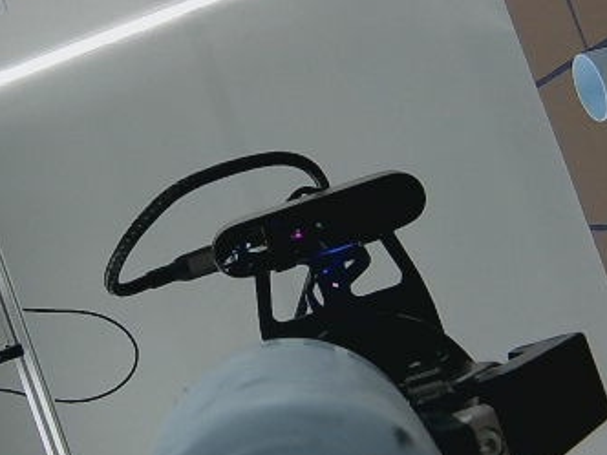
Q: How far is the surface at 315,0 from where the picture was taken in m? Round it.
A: 2.5 m
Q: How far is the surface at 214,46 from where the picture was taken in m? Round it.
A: 2.5 m
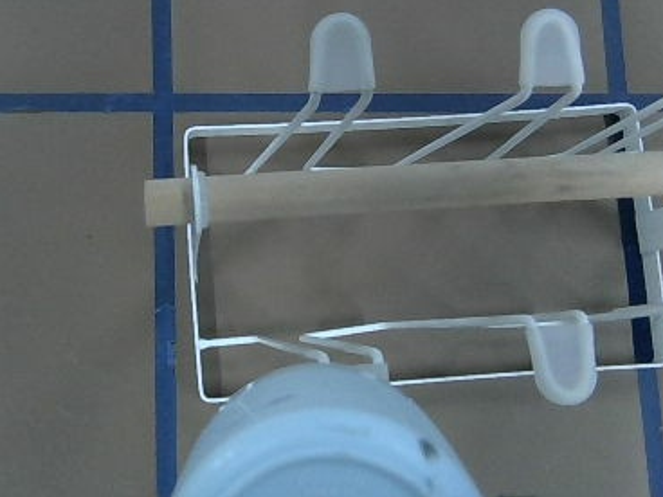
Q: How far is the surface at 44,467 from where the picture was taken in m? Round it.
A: 0.4 m
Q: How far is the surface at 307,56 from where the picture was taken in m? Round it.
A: 0.4 m
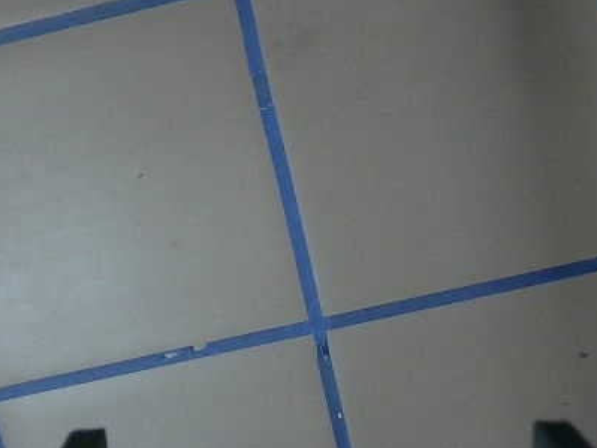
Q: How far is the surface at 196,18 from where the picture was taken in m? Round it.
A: 0.4 m
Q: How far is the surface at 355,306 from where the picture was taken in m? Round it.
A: 0.5 m
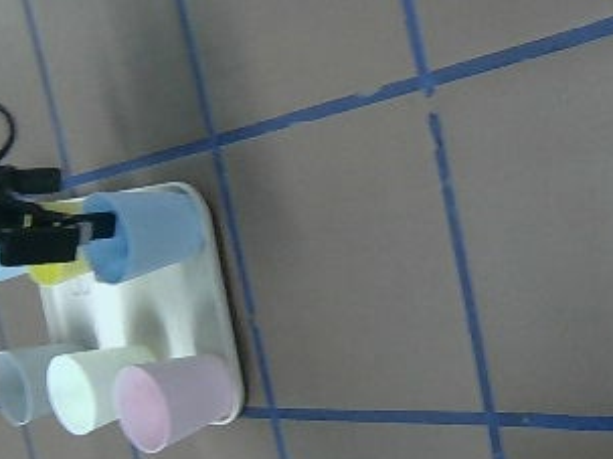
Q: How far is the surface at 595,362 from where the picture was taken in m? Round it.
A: 0.6 m
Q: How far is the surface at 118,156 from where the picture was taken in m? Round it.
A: 0.9 m
